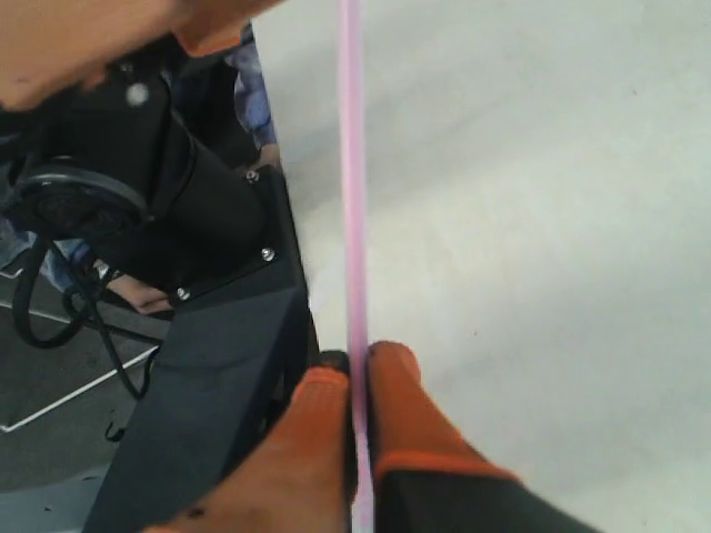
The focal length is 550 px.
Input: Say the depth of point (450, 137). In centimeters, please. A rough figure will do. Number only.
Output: 39
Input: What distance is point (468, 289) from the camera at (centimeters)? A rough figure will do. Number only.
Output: 33
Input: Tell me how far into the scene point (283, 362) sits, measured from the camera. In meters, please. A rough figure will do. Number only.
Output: 0.37
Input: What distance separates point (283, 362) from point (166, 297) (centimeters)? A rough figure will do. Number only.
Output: 11
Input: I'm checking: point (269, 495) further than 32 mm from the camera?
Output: Yes.
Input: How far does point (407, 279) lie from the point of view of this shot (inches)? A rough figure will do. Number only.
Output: 14
